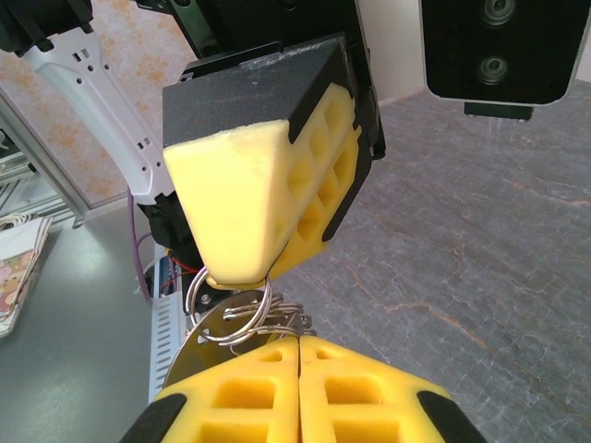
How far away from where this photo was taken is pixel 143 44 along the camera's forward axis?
646 millimetres

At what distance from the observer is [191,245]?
48.7cm

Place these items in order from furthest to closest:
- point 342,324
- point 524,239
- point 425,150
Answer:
point 425,150 → point 524,239 → point 342,324

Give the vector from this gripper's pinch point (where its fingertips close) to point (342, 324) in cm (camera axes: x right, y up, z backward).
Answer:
(5.0, -9.0, -33.2)

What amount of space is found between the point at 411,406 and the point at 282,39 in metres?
0.110

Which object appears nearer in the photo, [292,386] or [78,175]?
[292,386]

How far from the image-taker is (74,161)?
28.60 inches

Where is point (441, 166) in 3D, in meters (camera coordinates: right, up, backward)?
(0.239, 0.087, -0.602)

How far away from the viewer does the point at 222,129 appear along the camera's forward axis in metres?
0.090

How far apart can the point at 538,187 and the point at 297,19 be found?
528 mm

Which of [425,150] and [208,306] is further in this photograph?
[425,150]

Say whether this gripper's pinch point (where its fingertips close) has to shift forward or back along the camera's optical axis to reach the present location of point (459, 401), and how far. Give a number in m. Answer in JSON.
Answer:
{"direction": "forward", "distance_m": 0.241}

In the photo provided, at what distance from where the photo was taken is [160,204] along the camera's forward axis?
437mm

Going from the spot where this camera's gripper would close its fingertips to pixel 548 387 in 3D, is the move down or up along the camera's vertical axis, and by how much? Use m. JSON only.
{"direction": "down", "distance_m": 0.118}

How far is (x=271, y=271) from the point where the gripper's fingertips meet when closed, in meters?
0.023

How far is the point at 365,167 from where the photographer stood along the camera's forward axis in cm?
13.2

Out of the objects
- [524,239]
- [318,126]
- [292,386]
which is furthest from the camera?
[524,239]

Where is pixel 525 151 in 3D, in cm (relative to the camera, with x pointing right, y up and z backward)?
(36.7, 10.8, -57.9)

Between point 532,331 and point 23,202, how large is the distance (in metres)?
1.063

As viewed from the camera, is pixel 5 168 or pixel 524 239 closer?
pixel 524 239

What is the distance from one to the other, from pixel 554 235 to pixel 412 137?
319 millimetres

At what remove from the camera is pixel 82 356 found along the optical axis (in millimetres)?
479

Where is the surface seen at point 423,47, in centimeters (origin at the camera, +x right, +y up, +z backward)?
(3.9, 5.4, -11.3)

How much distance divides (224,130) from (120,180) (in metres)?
0.780

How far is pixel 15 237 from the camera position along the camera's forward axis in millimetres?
708

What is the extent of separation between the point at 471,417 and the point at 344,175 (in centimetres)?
31.3

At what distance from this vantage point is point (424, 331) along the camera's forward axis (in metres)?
0.394
